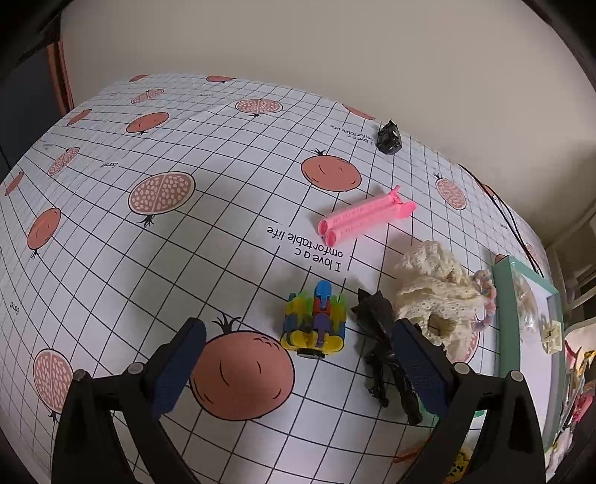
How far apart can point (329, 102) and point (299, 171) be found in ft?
0.700

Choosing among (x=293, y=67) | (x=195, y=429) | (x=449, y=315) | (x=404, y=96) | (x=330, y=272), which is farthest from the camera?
(x=293, y=67)

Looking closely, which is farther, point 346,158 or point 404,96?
point 404,96

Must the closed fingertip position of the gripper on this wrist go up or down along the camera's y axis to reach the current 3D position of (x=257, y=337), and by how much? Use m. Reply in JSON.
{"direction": "down", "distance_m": 0.020}

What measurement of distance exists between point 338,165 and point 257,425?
10.38 inches

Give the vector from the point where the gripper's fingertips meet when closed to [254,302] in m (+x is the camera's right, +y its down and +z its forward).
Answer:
(-0.030, -0.002, 0.028)

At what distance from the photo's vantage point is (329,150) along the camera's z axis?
0.263m

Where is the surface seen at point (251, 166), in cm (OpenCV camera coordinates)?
(-4.8, -9.4, 22.5)

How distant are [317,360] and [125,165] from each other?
0.292 m

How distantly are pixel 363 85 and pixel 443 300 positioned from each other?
0.402 metres

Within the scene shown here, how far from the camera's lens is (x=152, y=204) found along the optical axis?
0.601ft

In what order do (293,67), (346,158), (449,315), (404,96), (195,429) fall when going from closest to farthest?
(195,429) → (449,315) → (346,158) → (404,96) → (293,67)

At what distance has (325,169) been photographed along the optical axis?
0.242 m

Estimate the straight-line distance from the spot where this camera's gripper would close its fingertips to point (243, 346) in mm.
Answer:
45

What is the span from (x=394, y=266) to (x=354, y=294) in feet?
0.170

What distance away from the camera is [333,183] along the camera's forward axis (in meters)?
0.233

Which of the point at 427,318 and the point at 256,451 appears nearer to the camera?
the point at 256,451

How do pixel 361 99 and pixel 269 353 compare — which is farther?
pixel 361 99

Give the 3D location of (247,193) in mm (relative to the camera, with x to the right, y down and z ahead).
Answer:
(-46, -59, 206)

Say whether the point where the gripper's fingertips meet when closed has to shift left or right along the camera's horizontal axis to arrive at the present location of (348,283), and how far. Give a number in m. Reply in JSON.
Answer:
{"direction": "right", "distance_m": 0.042}

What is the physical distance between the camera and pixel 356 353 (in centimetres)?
15.2

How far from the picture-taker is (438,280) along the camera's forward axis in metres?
0.145

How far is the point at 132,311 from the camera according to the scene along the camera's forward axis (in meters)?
0.136

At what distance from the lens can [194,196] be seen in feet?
0.639

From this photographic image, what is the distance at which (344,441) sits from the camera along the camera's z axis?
0.118 m

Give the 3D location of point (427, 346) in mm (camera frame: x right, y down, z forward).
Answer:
(53, 36, 77)

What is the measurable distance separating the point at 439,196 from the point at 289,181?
0.689 feet
